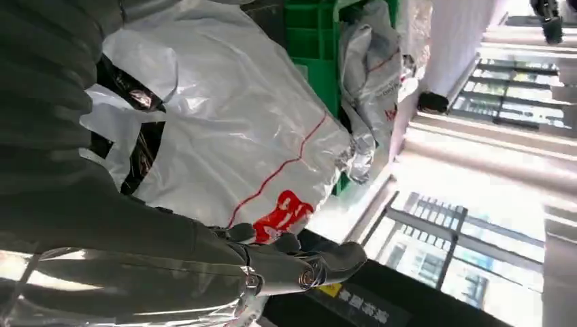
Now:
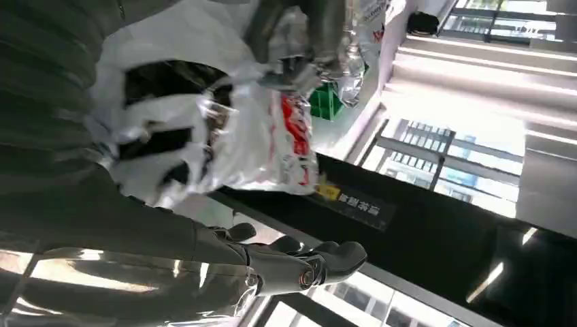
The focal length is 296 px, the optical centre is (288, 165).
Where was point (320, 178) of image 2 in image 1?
hidden
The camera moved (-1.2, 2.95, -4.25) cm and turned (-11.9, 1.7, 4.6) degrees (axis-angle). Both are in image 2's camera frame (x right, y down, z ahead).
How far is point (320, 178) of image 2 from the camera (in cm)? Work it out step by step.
Match in image 1: hidden, so can't triangulate
Estimated depth ≈ 46.8 cm
